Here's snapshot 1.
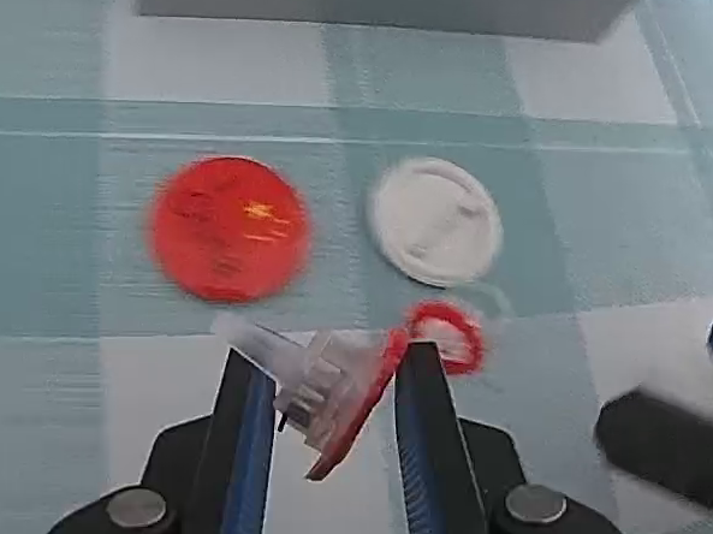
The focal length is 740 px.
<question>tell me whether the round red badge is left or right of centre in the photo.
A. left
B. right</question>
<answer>A.</answer>
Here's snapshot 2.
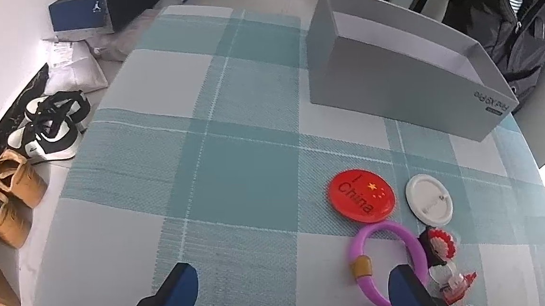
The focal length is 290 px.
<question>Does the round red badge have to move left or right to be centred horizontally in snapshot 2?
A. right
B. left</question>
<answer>B.</answer>
